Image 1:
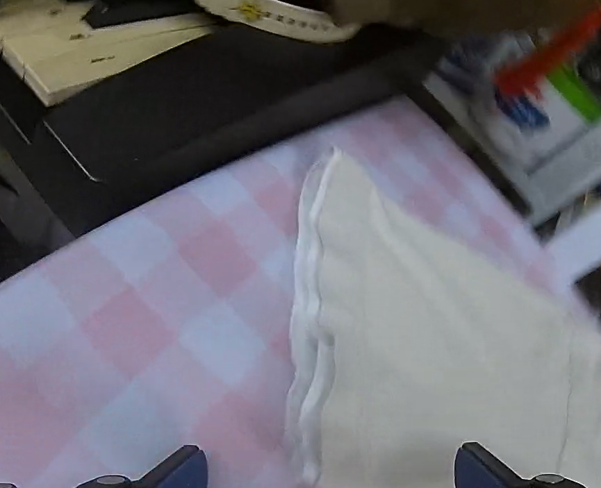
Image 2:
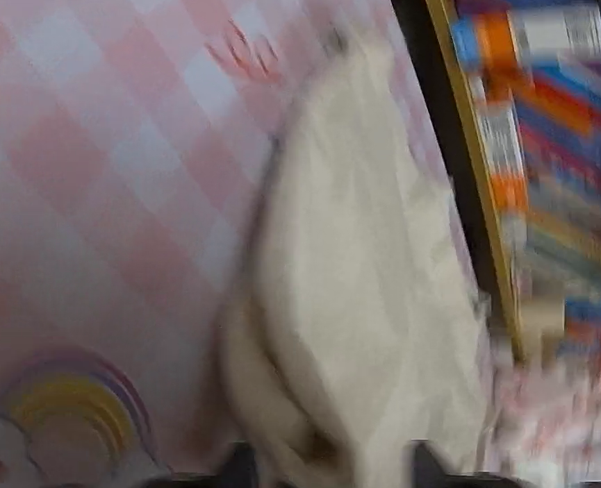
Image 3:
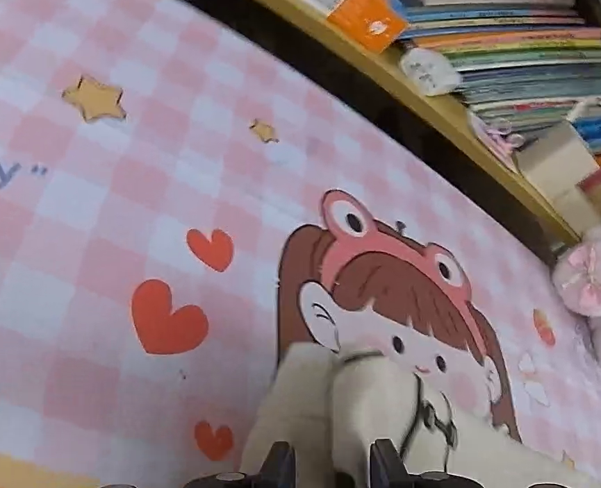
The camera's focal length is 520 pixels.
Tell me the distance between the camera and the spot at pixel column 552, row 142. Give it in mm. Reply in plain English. The distance between the lens and the spot at pixel column 552, row 142 is 485 mm.
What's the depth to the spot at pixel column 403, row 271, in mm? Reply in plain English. The z-distance from the camera to the spot at pixel column 403, row 271 is 323 mm.
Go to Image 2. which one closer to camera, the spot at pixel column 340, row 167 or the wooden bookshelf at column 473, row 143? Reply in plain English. Comparing how far the spot at pixel column 340, row 167 and the wooden bookshelf at column 473, row 143 are from the camera, the nearer is the spot at pixel column 340, row 167.
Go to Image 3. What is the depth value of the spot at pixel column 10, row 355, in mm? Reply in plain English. The distance from the camera to the spot at pixel column 10, row 355 is 150 mm.
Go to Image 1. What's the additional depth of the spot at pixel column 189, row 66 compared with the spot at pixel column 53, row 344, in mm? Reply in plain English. With the spot at pixel column 53, row 344 set to zero depth, the spot at pixel column 189, row 66 sits at 78 mm.
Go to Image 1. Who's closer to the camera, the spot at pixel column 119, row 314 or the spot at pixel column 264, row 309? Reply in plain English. When the spot at pixel column 119, row 314 and the spot at pixel column 264, row 309 are compared by distance to the camera, the closer is the spot at pixel column 119, row 314.
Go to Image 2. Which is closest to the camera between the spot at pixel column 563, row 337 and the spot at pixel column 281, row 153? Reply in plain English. Of the spot at pixel column 563, row 337 and the spot at pixel column 281, row 153, the lower depth value goes to the spot at pixel column 281, row 153.
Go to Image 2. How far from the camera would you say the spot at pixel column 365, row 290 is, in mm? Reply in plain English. Along the camera's viewing axis, the spot at pixel column 365, row 290 is 303 mm out.
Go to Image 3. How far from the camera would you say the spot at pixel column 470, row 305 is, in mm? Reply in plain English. The depth of the spot at pixel column 470, row 305 is 356 mm.
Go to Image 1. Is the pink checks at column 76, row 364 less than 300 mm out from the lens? Yes.
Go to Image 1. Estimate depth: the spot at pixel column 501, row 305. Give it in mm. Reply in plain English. Looking through the camera, the spot at pixel column 501, row 305 is about 301 mm away.
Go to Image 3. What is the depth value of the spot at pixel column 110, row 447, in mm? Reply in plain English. The range from the camera to the spot at pixel column 110, row 447 is 153 mm.
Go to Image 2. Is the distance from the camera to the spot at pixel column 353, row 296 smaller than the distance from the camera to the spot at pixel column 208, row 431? No.
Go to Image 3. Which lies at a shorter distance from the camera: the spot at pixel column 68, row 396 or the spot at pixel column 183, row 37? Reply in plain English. In the comparison between the spot at pixel column 68, row 396 and the spot at pixel column 183, row 37, the closer to the camera is the spot at pixel column 68, row 396.
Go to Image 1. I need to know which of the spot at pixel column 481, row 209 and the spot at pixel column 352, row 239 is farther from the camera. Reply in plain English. Between the spot at pixel column 352, row 239 and the spot at pixel column 481, row 209, the one that lies farther from the camera is the spot at pixel column 481, row 209.
